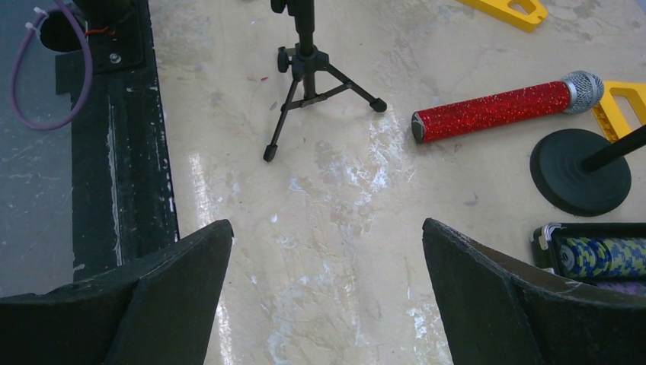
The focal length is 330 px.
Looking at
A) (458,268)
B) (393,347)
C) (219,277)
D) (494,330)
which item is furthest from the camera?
(393,347)

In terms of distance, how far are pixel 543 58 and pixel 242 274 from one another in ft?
1.60

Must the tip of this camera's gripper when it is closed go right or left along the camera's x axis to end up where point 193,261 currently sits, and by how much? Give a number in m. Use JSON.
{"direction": "left", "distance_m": 0.042}

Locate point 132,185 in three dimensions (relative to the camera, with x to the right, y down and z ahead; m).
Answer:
(-0.232, -0.002, 0.388)

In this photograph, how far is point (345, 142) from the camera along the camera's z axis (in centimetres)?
41.1

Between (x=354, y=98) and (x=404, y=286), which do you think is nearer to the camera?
(x=404, y=286)

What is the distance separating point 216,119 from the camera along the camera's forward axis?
42.3cm

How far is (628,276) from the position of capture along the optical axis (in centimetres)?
32.1

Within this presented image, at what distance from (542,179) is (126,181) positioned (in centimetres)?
49.0

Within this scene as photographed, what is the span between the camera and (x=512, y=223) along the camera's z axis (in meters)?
0.38

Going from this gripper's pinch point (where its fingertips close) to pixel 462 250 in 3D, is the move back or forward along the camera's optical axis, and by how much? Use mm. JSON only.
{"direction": "back", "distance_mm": 43}

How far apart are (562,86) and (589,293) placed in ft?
1.37

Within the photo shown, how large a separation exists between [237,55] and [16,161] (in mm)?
299

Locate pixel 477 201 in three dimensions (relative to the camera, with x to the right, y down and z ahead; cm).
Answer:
(17.3, 1.6, 38.5)

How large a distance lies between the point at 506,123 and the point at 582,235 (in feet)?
0.49

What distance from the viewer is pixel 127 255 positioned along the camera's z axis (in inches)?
14.15

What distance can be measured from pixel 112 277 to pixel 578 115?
0.52m

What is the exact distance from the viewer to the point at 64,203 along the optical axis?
0.38 meters

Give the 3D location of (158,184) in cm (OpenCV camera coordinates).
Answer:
(-20.3, -0.3, 39.0)

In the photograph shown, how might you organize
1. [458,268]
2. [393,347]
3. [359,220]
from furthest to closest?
[359,220] > [393,347] > [458,268]

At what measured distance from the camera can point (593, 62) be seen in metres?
0.45

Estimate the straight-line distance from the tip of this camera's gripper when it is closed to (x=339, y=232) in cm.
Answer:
22.7

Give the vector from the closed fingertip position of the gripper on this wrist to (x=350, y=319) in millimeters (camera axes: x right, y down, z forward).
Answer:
(23, 112, 194)

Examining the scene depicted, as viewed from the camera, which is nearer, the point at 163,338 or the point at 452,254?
the point at 163,338

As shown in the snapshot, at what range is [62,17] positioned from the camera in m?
0.47

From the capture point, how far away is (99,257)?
0.36 meters

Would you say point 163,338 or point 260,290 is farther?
point 260,290
